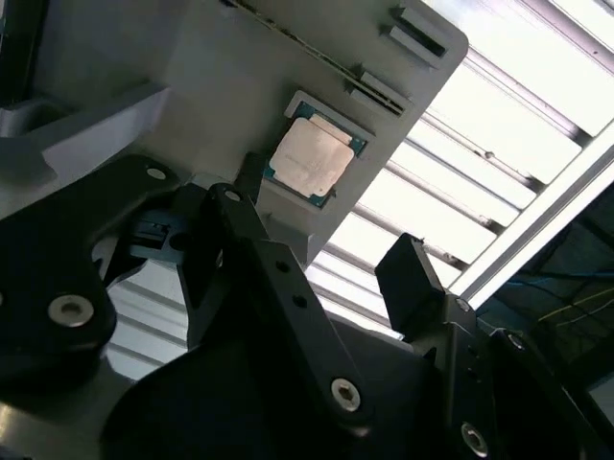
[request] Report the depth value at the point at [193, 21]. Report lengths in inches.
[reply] 8.4 inches
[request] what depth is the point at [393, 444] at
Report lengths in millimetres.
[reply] 65 millimetres
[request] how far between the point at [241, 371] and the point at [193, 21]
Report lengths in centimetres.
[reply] 21.1 centimetres
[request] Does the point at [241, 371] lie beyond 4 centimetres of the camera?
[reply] Yep
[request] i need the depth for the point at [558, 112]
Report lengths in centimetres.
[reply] 24.1 centimetres
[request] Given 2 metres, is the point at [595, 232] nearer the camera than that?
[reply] Yep
